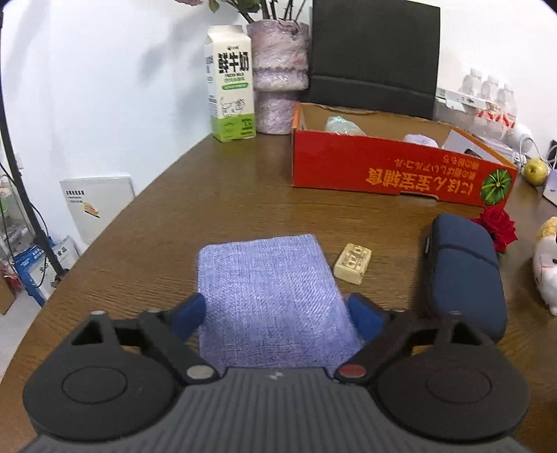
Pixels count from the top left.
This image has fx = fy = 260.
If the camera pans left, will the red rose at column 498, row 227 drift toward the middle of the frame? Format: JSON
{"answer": "no"}

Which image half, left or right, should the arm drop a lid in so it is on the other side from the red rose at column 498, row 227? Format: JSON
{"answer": "left"}

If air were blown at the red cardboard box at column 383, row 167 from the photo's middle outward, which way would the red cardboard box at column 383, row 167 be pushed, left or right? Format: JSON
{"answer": "right"}

